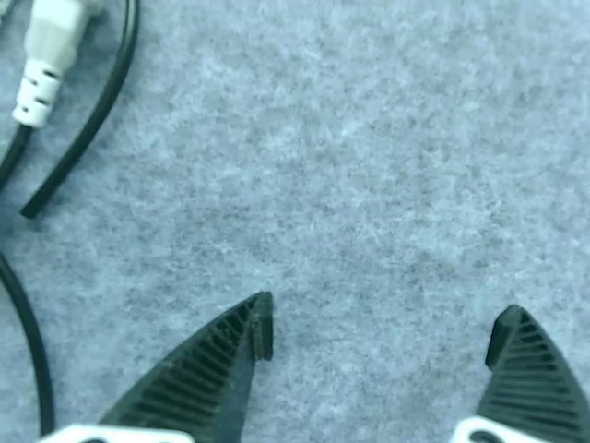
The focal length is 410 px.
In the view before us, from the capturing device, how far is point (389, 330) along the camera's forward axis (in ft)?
0.406

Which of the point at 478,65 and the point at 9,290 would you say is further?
the point at 478,65

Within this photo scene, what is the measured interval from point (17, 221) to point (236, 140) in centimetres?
6.3

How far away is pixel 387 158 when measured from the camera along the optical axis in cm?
12.5

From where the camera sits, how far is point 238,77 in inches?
4.73

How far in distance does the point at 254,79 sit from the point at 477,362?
107mm

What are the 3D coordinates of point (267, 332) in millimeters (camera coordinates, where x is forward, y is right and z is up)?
(108, -10, -29)

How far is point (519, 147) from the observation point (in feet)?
0.424

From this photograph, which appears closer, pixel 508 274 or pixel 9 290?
pixel 9 290

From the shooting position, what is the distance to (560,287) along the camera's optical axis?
0.427 feet

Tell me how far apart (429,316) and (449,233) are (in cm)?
2.5

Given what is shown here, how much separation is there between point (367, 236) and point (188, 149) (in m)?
0.058

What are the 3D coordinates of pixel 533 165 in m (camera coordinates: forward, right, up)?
(0.130, 0.070, 0.017)

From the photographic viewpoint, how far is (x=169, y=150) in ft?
0.386

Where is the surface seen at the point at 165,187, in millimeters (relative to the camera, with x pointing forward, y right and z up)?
(118, -40, 10)

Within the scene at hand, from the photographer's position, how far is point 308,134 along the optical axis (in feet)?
0.401

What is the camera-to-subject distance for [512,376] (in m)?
0.088

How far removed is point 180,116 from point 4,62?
0.049 metres

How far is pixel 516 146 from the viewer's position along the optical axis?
0.129 m
